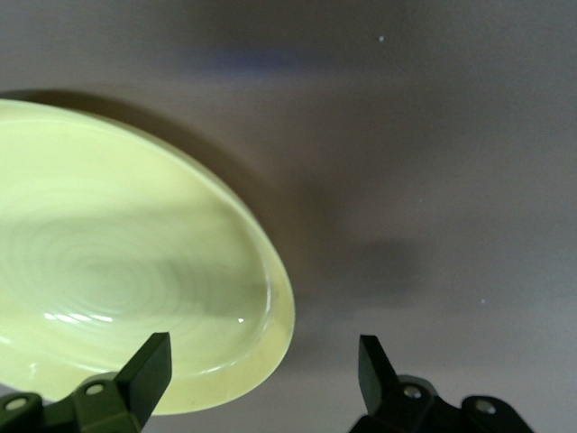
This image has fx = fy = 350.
Does the end effector have to travel left to line up with the yellow plate near <127, 244>?
A) Yes B) No
A
In the tool frame, what's the up-or-down component of the offset to the yellow plate near <127, 244> from the tool axis?
A) up by 5 centimeters B) down by 5 centimeters
A
